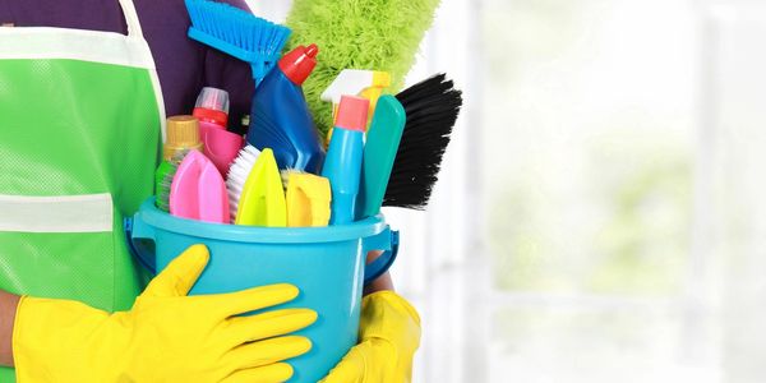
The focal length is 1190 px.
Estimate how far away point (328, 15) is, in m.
1.354
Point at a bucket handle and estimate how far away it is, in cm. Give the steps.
Pixel: (369, 243)
Edges: (127, 238), (397, 253)
Size in the image = √((397 − 127)² + (253 − 238)²) = 270 px
Physical size ≈ 30.0 cm
Depth = focal length × physical size ÷ size in the image = 1190 × 30.0 ÷ 270 = 132.2 cm
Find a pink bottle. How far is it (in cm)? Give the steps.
Pixel: (216, 128)
Edges: (206, 87), (225, 175)
Size in the image = √((225 − 206)² + (175 − 87)²) = 90 px
Physical size ≈ 9.7 cm
Depth = focal length × physical size ÷ size in the image = 1190 × 9.7 ÷ 90 = 128.3 cm
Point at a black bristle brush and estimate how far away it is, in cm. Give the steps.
Pixel: (423, 141)
Edges: (404, 207), (442, 73)
Size in the image = √((442 − 404)² + (207 − 73)²) = 139 px
Physical size ≈ 15.4 cm
Depth = focal length × physical size ÷ size in the image = 1190 × 15.4 ÷ 139 = 131.8 cm
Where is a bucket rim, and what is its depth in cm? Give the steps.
Pixel: (258, 232)
Edges: (135, 217), (383, 230)
Size in the image = √((383 − 135)² + (230 − 217)²) = 248 px
Physical size ≈ 23.3 cm
Depth = focal length × physical size ÷ size in the image = 1190 × 23.3 ÷ 248 = 111.8 cm
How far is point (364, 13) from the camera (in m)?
1.361
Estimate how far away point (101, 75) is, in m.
1.320
